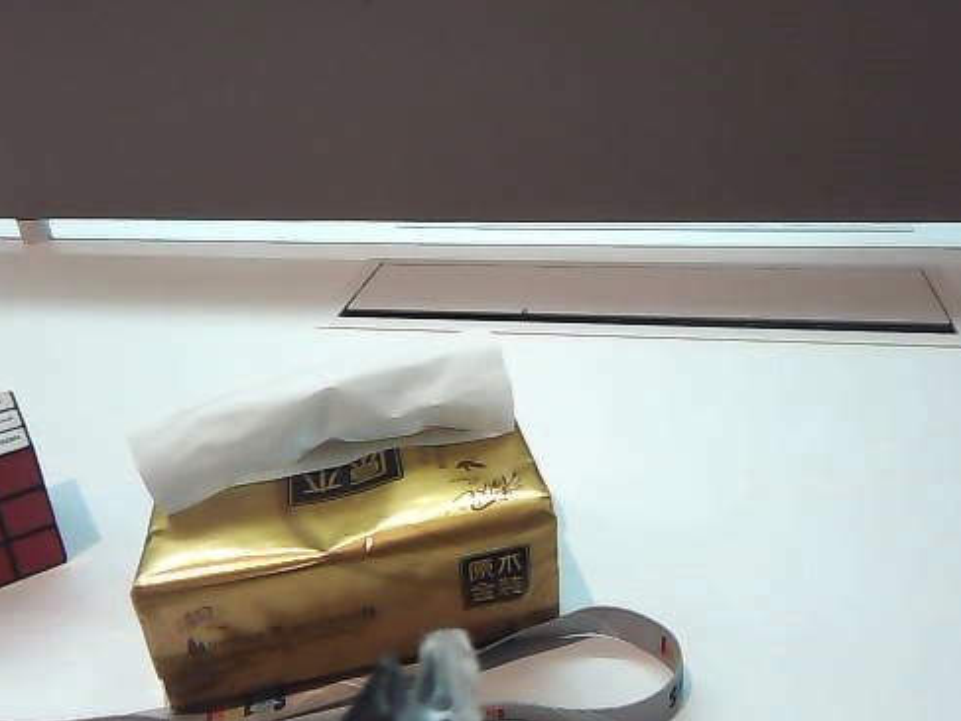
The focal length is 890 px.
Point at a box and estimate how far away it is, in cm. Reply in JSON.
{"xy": [349, 568], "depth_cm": 28.4}
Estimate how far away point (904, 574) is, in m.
0.34
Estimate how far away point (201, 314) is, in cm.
59.9
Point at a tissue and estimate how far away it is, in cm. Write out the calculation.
Pixel: (329, 414)
Edge pixels: (138, 467), (509, 379)
Span in the image = √((509 − 138)² + (467 − 379)²) = 381 px
True span ≈ 12.8 cm
Depth = focal length × true span ÷ span in the image = 890 × 12.8 ÷ 381 = 29.9 cm
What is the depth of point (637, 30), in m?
0.58
